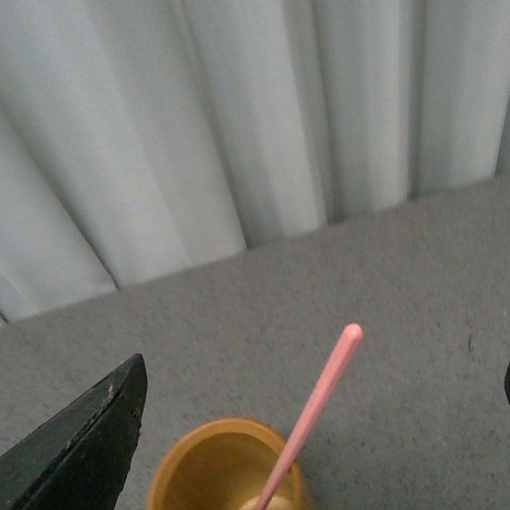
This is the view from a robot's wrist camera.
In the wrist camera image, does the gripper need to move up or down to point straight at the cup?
down

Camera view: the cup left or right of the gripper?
left

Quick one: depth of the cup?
27.3 centimeters

